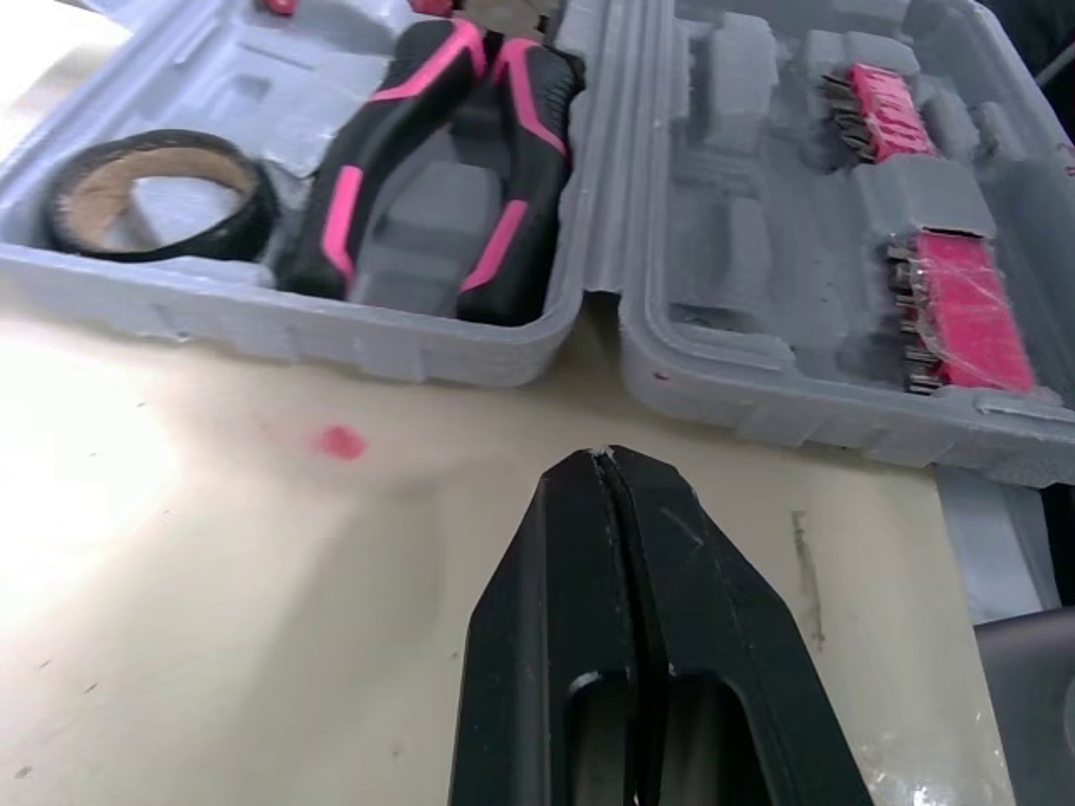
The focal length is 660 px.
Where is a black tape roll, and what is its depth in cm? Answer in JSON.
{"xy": [91, 185], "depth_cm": 14.0}
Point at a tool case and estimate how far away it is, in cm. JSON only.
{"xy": [707, 214], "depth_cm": 16.1}
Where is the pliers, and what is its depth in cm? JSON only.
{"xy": [439, 66], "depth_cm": 16.4}
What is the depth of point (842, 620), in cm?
11.8
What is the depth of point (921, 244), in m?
0.151
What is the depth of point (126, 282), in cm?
11.7
